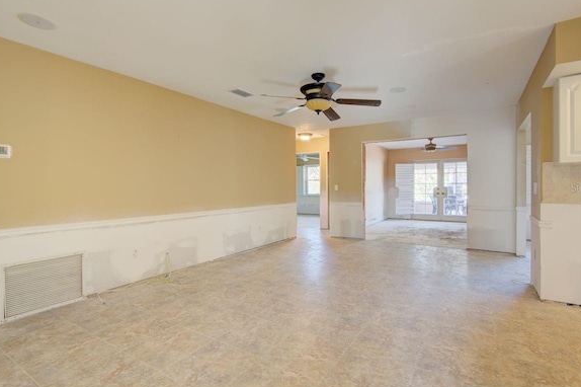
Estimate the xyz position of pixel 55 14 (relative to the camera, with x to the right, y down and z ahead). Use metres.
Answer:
(-1.93, -1.47, 2.44)

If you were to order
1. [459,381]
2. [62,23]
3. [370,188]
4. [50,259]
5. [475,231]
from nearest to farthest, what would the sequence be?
1. [459,381]
2. [62,23]
3. [50,259]
4. [475,231]
5. [370,188]

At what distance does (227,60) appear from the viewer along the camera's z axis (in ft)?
10.8

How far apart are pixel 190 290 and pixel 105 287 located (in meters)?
0.99

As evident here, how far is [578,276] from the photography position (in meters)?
2.99

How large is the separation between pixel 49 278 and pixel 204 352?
78.9 inches

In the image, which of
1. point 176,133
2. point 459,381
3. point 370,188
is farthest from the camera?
point 370,188

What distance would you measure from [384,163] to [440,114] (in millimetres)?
5034

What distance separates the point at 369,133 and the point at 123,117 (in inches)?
190

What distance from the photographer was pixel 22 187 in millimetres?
2945

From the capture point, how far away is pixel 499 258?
4.96 metres

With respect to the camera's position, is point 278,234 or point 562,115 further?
point 278,234

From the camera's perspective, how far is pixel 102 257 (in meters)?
3.54

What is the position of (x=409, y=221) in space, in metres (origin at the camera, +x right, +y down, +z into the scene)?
(4.13, 0.96, 10.25)

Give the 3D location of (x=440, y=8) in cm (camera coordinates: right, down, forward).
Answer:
(120, -148, 232)

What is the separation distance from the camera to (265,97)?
4.60 meters

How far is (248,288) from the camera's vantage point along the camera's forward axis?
12.0ft

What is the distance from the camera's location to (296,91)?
4.30 metres

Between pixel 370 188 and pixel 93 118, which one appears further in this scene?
pixel 370 188

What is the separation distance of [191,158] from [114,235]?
1.54 m

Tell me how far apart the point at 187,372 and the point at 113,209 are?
7.88 ft

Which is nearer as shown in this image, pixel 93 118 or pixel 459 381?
pixel 459 381

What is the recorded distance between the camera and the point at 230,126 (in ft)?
17.4
